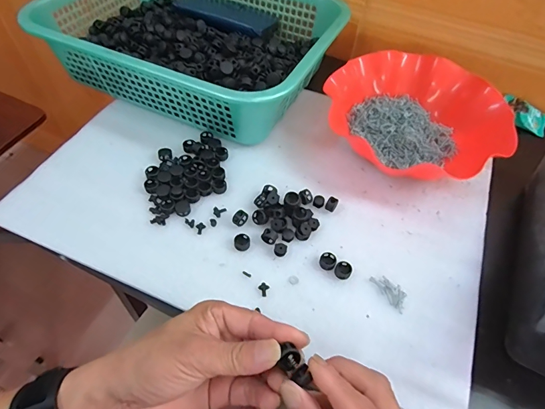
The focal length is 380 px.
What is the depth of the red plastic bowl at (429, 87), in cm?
50.2
